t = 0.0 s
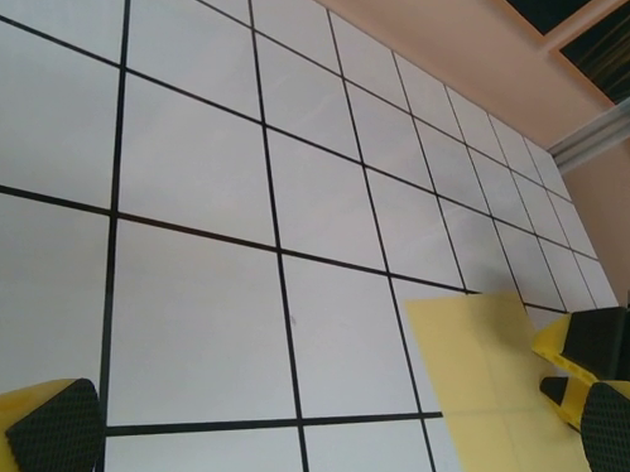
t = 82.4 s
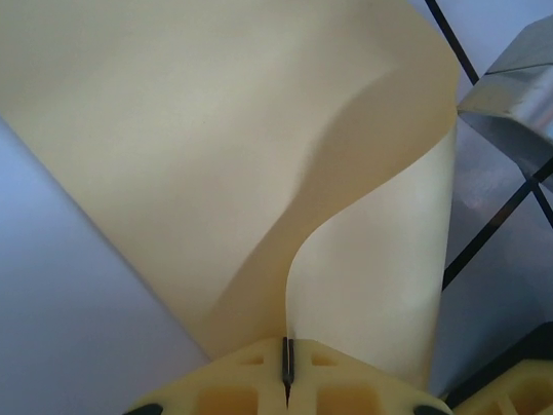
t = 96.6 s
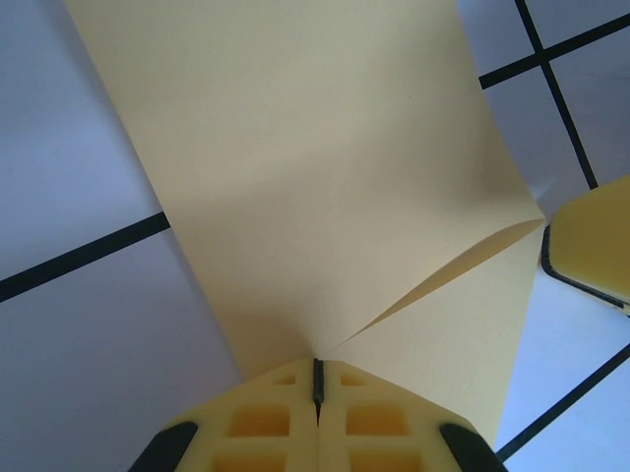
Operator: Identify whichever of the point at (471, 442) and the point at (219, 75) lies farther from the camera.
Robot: The point at (219, 75).
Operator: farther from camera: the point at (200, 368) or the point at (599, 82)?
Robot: The point at (599, 82).
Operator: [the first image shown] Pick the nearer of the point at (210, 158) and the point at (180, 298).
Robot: The point at (180, 298).
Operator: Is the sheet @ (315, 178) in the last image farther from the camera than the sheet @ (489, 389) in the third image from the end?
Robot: No.
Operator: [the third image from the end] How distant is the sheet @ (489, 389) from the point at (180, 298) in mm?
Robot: 259 millimeters.
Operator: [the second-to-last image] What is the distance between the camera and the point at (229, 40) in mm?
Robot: 97 millimeters.
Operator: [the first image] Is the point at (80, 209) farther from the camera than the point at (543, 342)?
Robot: No.
